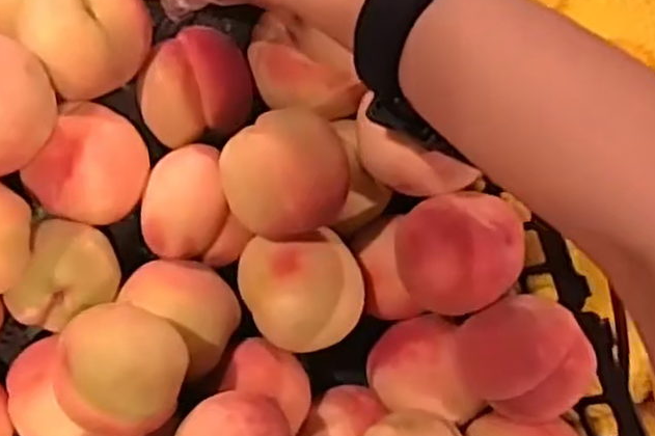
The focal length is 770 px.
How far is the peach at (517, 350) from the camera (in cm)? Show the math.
Edge pixels: (455, 358), (595, 358)
Physical size ≈ 7.6 cm
Size in the image = 595 - 455 = 140 px
Distance from the camera = focal length × physical size / size in the image = 770 × 7.6 / 140 = 41.8 cm
